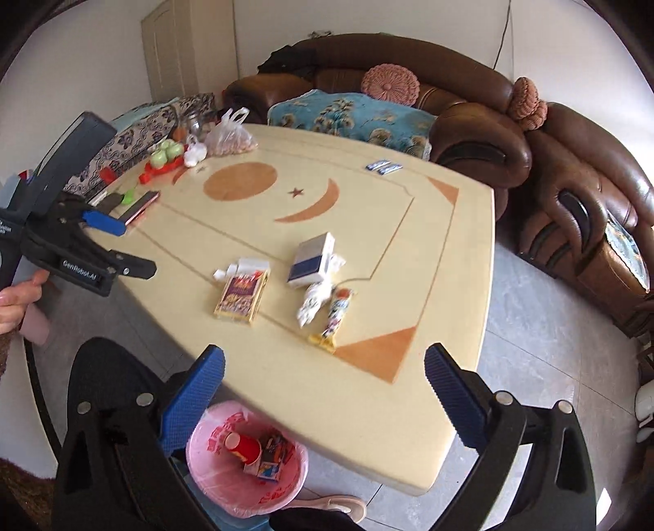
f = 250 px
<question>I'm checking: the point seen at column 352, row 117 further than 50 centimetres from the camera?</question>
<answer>yes</answer>
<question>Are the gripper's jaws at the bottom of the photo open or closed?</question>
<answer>Open</answer>
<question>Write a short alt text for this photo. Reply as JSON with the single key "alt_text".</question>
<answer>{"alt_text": "A cream table with small packets and a plastic bag on it, in a room with brown leather sofas, seen past black gripper jaws with blue pads."}</answer>
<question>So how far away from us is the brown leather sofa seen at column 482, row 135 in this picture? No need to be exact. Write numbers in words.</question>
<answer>seventy-eight centimetres</answer>
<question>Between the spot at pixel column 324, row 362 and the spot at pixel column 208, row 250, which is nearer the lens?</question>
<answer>the spot at pixel column 324, row 362</answer>
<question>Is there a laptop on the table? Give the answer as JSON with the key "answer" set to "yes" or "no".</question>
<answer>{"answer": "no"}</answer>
